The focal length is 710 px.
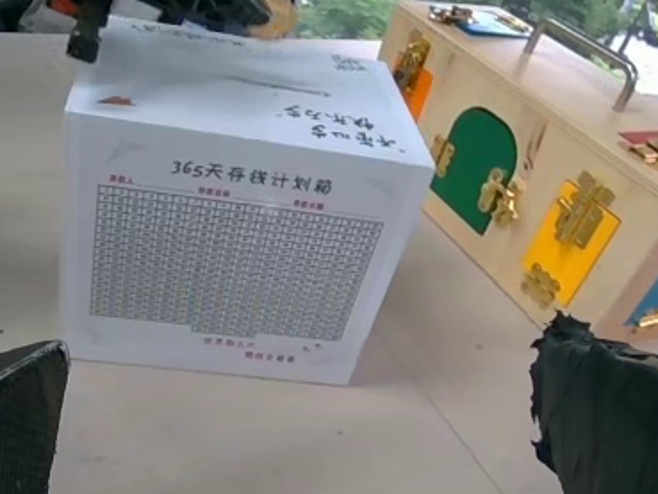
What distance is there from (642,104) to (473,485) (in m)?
0.299

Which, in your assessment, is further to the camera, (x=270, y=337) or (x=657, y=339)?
(x=657, y=339)

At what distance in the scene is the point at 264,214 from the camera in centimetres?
33.4

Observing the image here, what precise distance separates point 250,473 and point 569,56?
40.6 centimetres

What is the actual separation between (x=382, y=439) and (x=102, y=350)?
0.523 feet

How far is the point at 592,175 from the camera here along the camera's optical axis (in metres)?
0.459

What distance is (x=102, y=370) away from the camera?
369 millimetres

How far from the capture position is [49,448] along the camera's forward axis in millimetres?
87

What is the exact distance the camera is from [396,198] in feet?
1.116

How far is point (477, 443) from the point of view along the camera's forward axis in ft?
1.314

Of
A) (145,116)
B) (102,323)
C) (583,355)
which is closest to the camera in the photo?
(583,355)

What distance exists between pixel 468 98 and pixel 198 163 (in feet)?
0.917

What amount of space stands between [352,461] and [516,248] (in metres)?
0.214

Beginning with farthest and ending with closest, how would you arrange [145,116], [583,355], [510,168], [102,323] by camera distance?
1. [510,168]
2. [102,323]
3. [145,116]
4. [583,355]

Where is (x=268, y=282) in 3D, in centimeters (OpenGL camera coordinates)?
(-3.1, -1.8, -35.9)

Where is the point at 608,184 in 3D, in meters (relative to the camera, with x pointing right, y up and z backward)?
(0.165, 0.036, -0.452)

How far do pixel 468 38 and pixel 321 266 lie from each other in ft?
0.906

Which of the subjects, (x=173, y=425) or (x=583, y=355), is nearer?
(x=583, y=355)

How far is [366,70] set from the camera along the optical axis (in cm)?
40.3

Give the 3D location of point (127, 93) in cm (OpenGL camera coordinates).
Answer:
(-8.9, 6.8, -31.0)

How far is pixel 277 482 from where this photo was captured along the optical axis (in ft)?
1.128

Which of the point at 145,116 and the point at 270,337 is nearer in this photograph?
the point at 145,116

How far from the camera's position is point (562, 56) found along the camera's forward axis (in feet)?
1.867
